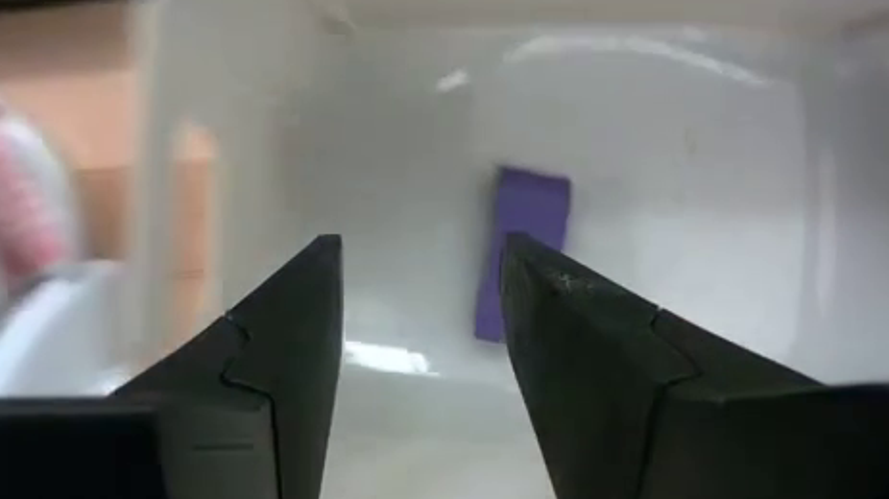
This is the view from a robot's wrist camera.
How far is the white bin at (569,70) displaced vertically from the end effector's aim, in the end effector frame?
Approximately 1.7 centimeters up.

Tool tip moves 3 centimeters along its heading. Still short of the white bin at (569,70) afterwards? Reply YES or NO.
YES

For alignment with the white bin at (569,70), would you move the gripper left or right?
The white bin at (569,70)? right.

